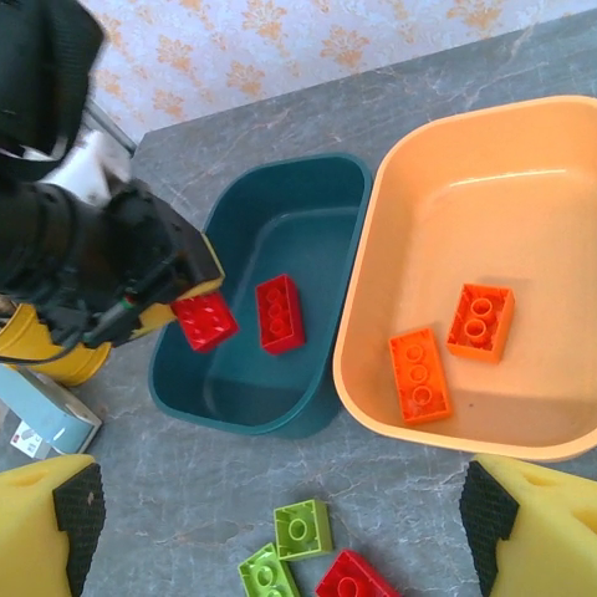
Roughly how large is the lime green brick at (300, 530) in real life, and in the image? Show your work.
Real size: about 3.6 cm
Opposite edges: (276, 534), (329, 526)
Size in pixels = sqrt((329 - 276)^2 + (534 - 526)^2) = 54 px
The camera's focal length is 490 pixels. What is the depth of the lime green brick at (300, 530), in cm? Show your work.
Depth = focal length * real size / size in pixels = 490 * 3.6 / 54 = 32.7 cm
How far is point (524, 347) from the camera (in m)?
0.321
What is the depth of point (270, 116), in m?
0.613
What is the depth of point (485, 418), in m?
0.313
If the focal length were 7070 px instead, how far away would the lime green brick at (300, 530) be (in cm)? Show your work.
Depth = focal length * real size / size in pixels = 7070 * 3.6 / 54 = 471.3 cm
